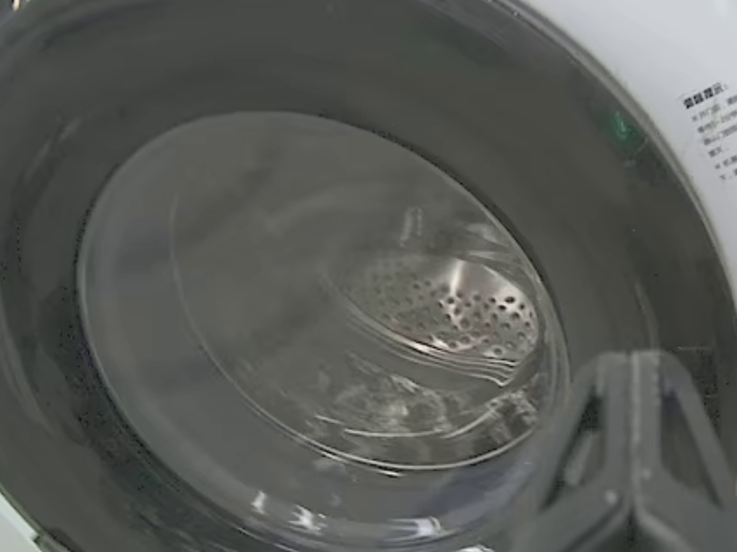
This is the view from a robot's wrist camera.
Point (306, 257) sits 0.559 m from the camera.
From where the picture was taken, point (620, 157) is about 0.370 m away.
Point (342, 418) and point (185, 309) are 0.124 m apart.
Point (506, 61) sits 0.373 m from the camera.
